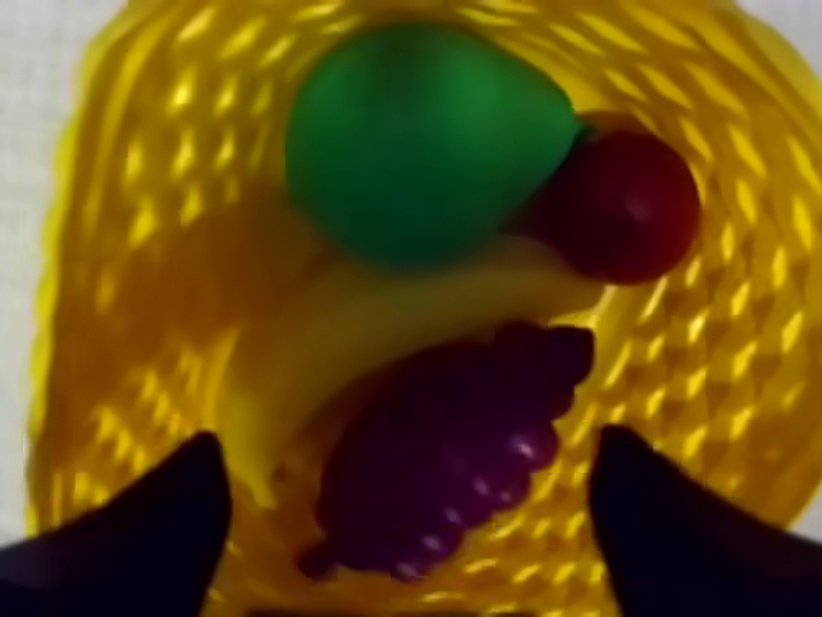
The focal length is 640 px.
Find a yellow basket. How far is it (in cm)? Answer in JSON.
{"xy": [809, 329], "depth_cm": 15.4}
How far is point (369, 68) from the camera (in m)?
0.137
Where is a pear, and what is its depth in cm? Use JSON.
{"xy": [424, 140], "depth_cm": 14.3}
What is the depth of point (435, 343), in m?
0.183
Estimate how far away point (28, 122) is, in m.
0.180
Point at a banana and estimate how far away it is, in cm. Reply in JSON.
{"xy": [358, 337], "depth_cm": 18.1}
